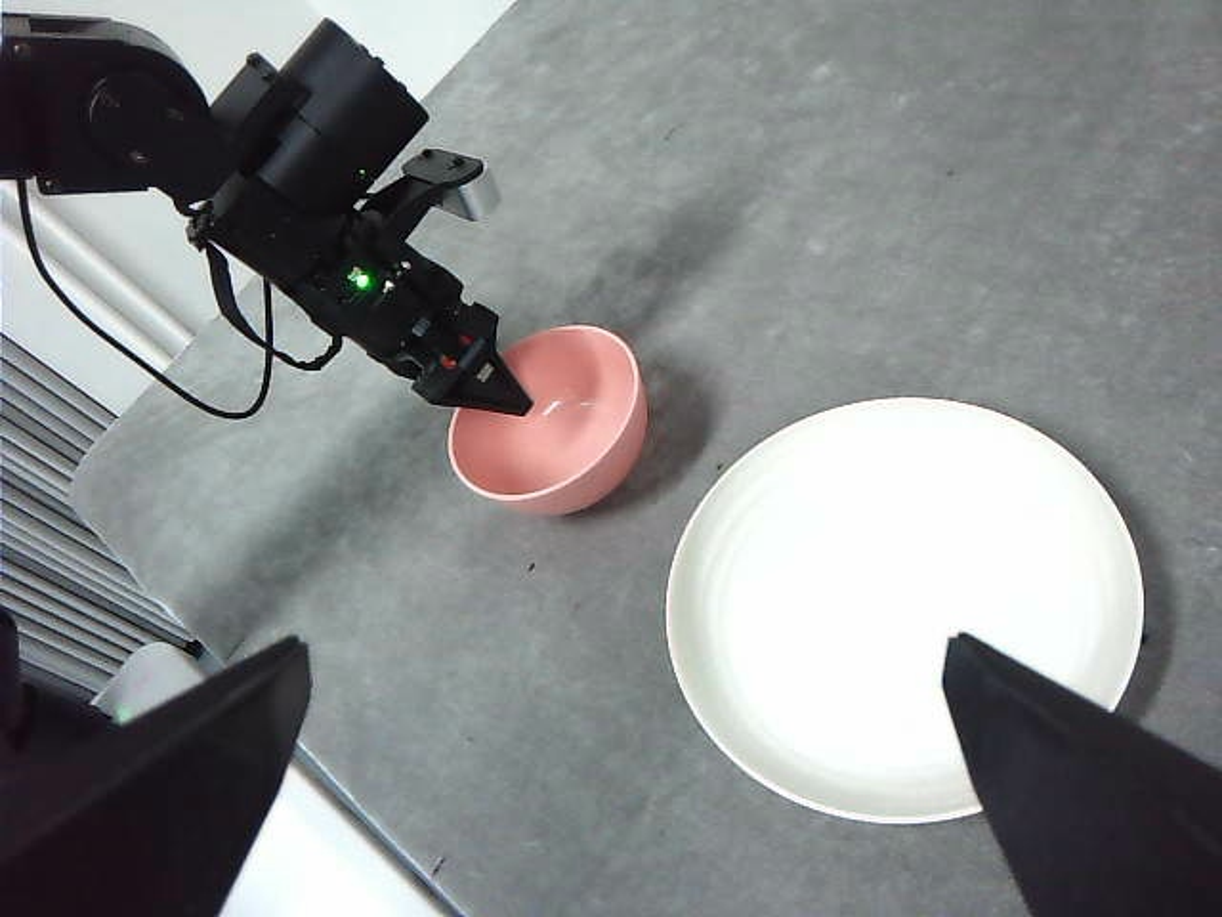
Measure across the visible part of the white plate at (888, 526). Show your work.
Real span ≈ 20.2 cm
Opposite edges: (716, 743), (1081, 464)
Span in the image = √((1081 - 716)² + (743 - 464)²) = 459 px
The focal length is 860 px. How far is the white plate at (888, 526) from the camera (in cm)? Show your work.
Distance = focal length · real span / span in the image = 860 · 20.2 / 459 = 37.8 cm
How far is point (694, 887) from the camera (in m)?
0.368
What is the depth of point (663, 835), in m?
0.385
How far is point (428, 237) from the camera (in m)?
0.743
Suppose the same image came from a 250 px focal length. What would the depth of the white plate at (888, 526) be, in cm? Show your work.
Distance = focal length · real span / span in the image = 250 · 20.2 / 459 = 11.0 cm
